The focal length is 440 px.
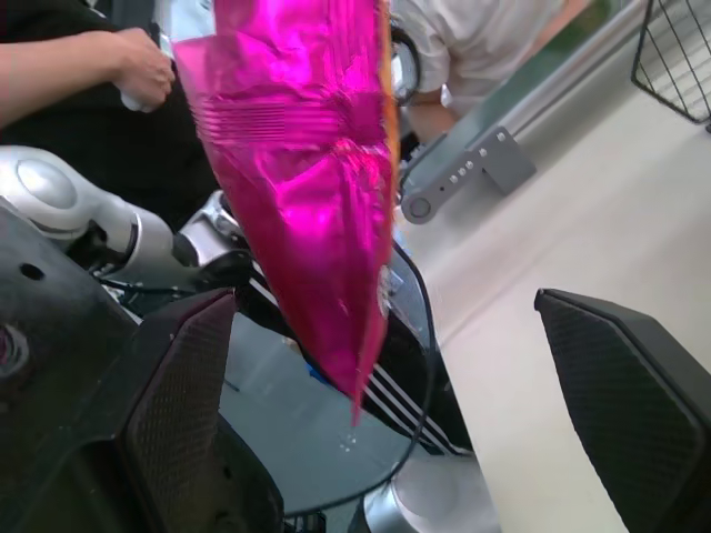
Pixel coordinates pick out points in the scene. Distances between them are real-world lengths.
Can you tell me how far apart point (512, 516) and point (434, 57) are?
2.558 ft

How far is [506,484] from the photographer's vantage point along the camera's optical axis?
0.875 ft

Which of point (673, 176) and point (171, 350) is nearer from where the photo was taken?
point (171, 350)

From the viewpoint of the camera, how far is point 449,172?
1.545ft

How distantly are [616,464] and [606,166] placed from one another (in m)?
0.388

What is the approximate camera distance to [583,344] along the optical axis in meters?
0.085

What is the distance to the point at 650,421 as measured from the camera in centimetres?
6.7

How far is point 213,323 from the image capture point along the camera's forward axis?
8.8cm

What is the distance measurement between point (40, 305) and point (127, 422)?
192 mm

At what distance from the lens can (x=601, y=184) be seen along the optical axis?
382mm

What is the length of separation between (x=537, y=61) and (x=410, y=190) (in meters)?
0.196

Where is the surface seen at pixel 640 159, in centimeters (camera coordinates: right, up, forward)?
(24.1, 8.9, 36.5)

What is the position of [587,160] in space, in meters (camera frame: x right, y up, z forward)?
(0.226, 0.101, 0.421)

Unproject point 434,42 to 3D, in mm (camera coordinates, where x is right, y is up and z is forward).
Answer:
(156, 417, 820)

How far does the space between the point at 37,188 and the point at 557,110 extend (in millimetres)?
531

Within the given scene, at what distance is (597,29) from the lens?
0.422 meters

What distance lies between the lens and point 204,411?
0.082 meters

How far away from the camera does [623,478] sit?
74mm

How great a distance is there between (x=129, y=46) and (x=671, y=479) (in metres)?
0.752

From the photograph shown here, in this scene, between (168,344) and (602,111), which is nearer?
(168,344)

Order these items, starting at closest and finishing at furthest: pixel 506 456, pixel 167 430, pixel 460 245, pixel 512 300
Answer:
1. pixel 167 430
2. pixel 506 456
3. pixel 512 300
4. pixel 460 245

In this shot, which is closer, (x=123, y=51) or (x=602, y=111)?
(x=602, y=111)

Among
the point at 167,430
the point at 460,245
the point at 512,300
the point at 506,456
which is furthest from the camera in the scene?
the point at 460,245
